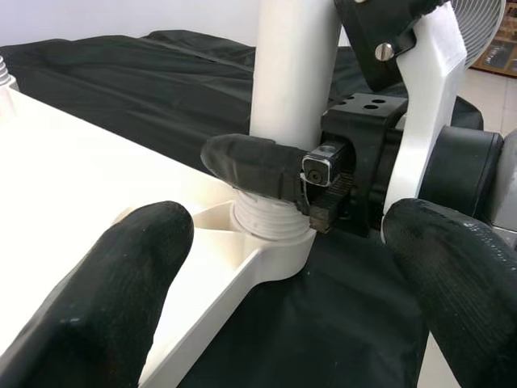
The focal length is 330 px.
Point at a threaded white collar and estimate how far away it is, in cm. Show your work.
Position in the image: (271, 225)
Edge pixels: (233, 209), (309, 229)
Apparent size = sqrt((309 - 233)**2 + (229 - 209)**2) = 79 px
Real size ~ 4.1 cm
Distance from the camera = focal length * real size / apparent size = 330 * 4.1 / 79 = 17.1 cm
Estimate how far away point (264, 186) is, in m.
0.14
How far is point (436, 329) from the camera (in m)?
0.07
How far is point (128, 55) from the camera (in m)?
0.50
